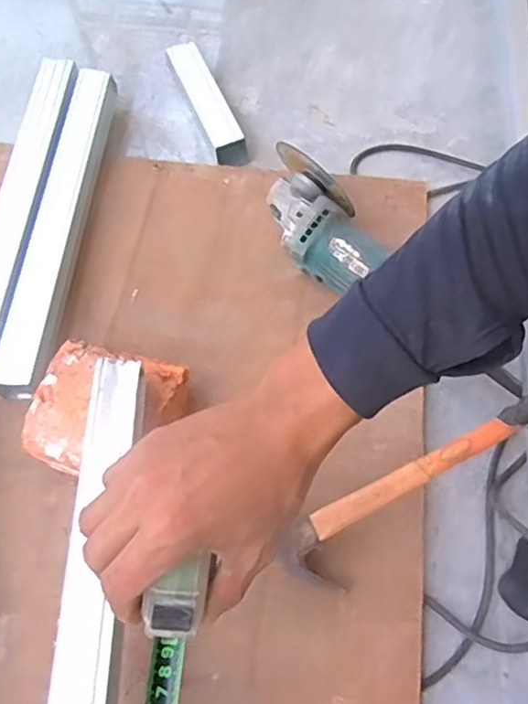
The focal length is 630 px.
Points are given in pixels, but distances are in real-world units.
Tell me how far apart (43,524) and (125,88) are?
1.782ft

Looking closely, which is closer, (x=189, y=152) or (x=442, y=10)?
(x=189, y=152)

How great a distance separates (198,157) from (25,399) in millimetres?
335

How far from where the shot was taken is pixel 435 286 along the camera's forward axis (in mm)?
288

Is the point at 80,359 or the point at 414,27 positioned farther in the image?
the point at 414,27

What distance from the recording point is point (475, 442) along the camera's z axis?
485mm

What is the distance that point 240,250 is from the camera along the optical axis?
2.191ft

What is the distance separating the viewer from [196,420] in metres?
0.332

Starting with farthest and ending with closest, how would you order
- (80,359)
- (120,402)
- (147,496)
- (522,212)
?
(80,359) > (120,402) > (147,496) > (522,212)

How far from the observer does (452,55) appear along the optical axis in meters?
0.809

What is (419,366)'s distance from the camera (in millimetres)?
293

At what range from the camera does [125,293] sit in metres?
0.636

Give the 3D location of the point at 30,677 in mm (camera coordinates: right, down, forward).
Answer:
(-176, 246, 487)

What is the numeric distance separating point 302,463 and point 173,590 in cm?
9.1

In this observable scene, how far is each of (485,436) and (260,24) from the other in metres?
0.634

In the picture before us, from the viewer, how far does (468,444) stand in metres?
0.485

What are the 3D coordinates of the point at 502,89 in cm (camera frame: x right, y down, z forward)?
(29.1, -32.0, 75.2)

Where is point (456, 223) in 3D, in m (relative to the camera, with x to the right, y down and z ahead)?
(0.089, -0.060, 0.288)

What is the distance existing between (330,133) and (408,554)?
0.494m

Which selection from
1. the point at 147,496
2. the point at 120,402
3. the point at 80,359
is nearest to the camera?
the point at 147,496

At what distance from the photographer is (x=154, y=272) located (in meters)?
0.651

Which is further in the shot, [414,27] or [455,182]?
[414,27]

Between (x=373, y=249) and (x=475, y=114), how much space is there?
301mm
